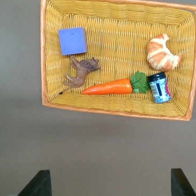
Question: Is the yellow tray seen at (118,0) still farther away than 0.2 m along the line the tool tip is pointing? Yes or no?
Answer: yes

